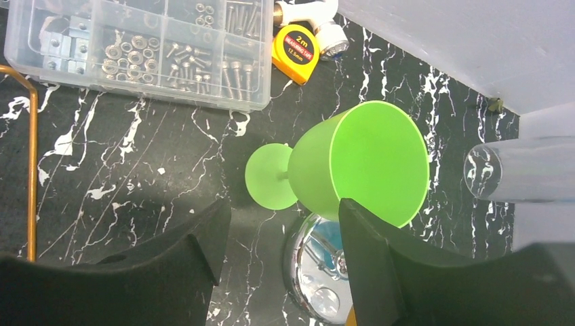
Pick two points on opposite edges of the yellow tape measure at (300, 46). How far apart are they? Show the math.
Actual size ≈ 5.9 cm
Edges: (282, 71), (311, 32)
Size in the image = sqrt((311 - 282)^2 + (71 - 32)^2) = 49 px
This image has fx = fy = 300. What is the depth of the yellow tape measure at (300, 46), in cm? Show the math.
Depth = focal length * actual size / size in the image = 300 * 5.9 / 49 = 36.1 cm
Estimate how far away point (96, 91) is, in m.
0.262
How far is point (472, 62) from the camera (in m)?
0.449
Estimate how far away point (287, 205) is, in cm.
33.4
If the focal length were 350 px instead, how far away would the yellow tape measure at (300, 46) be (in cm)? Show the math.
Depth = focal length * actual size / size in the image = 350 * 5.9 / 49 = 42.1 cm
